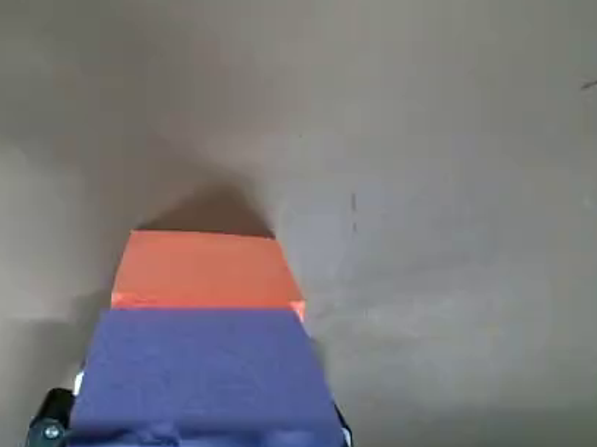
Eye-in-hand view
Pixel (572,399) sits 28.3 centimetres from the camera.
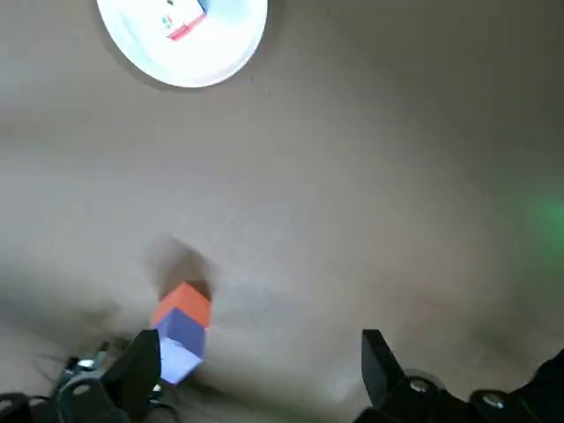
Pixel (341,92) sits 44.7 centimetres from the camera.
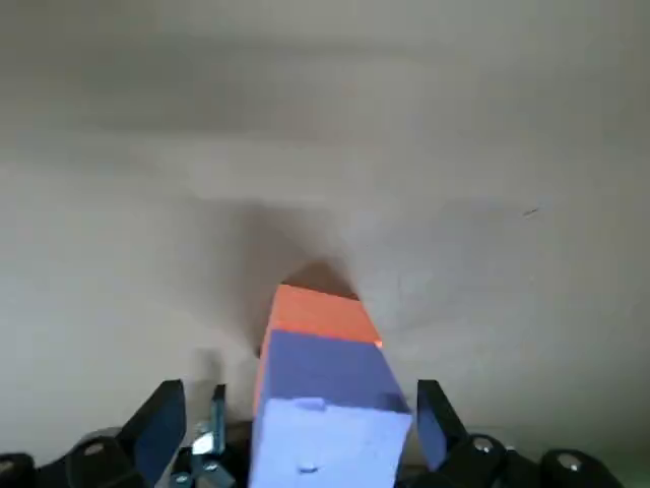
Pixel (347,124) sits 24.6 centimetres from the camera.
